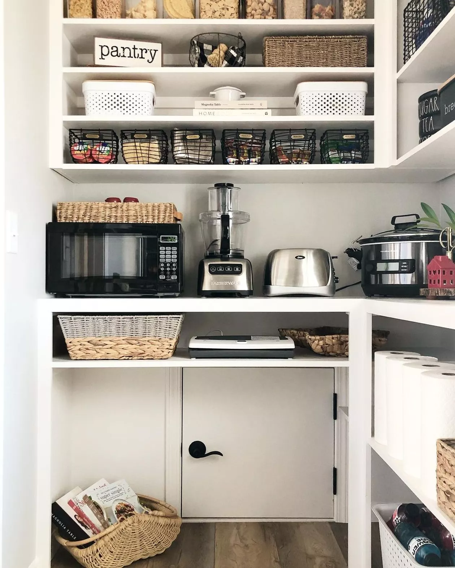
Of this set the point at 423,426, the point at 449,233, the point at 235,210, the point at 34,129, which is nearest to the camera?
the point at 423,426

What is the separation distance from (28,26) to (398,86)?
1.28 metres

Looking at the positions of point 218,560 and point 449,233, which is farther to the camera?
point 218,560

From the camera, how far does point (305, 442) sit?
6.79 ft

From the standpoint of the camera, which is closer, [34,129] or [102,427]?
[34,129]

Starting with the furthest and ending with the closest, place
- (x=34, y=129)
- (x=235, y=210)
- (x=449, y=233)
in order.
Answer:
1. (x=235, y=210)
2. (x=34, y=129)
3. (x=449, y=233)

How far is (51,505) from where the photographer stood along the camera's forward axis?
174 cm

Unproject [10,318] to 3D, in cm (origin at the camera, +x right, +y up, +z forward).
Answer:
(-63, -10, 144)

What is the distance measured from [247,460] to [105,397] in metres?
0.66

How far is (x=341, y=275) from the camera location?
215cm

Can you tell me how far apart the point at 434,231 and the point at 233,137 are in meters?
0.82

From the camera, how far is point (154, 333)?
1745 mm

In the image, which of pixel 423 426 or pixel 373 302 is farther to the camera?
pixel 373 302

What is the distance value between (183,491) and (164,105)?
1.64m

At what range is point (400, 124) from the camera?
178 cm

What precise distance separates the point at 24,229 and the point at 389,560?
1.50m

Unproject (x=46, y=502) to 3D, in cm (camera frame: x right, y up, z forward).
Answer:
(-61, -74, 167)

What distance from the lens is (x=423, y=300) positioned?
133 centimetres

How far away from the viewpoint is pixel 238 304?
172 centimetres

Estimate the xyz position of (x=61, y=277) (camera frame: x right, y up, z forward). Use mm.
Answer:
(-595, 23, 1768)

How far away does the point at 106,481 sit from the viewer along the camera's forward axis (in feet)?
6.31

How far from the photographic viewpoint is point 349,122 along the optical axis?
1.86 metres

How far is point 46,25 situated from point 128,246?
0.85 metres
